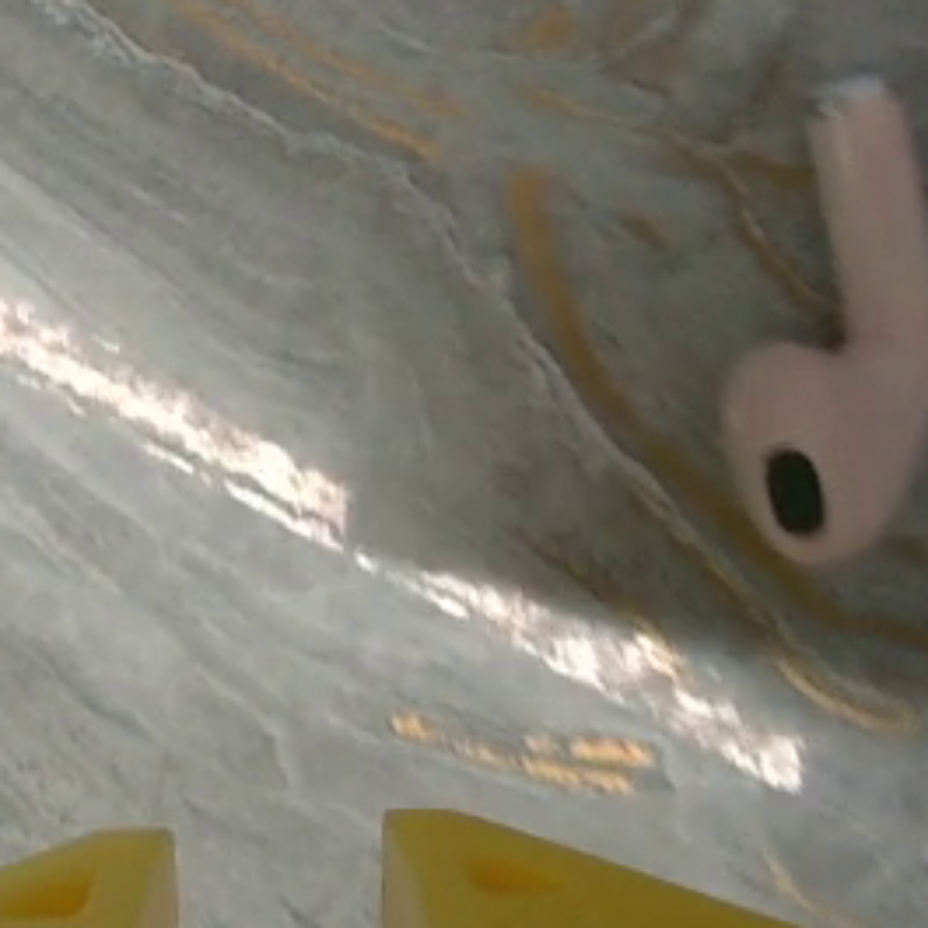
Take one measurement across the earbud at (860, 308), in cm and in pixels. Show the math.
Physical size: about 2.9 cm
Endpoints: (783, 553), (913, 146)
Apparent size = sqrt((913 - 783)^2 + (553 - 146)^2) = 427 px
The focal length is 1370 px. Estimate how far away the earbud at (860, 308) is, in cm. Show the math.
Depth = focal length * physical size / apparent size = 1370 * 2.9 / 427 = 9.3 cm
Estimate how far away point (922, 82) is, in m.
0.093
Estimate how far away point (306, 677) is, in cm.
12.4
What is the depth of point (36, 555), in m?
0.130
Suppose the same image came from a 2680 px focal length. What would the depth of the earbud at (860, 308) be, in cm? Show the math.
Depth = focal length * physical size / apparent size = 2680 * 2.9 / 427 = 18.2 cm
